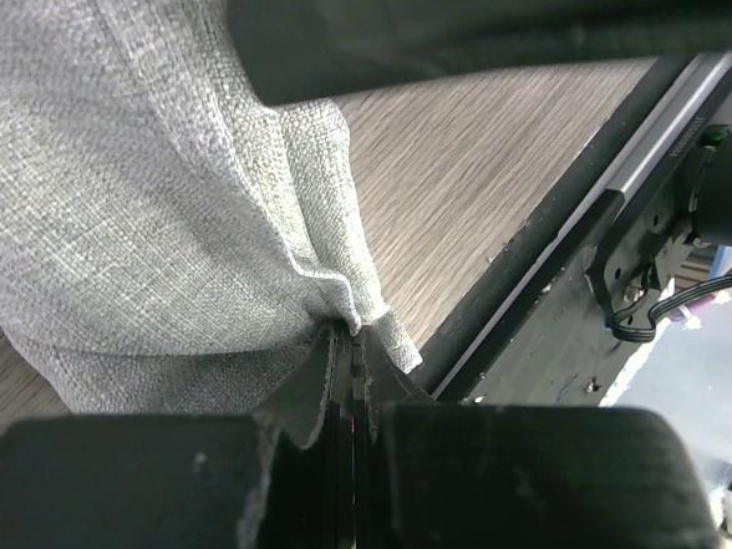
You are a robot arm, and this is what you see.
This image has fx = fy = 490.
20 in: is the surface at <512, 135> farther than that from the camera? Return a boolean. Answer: False
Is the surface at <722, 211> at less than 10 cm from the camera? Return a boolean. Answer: False
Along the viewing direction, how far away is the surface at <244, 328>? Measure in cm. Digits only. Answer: 13.0
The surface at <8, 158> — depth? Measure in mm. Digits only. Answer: 93
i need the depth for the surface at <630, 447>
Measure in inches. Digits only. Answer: 1.3
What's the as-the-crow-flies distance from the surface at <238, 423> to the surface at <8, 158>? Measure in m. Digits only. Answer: 0.091
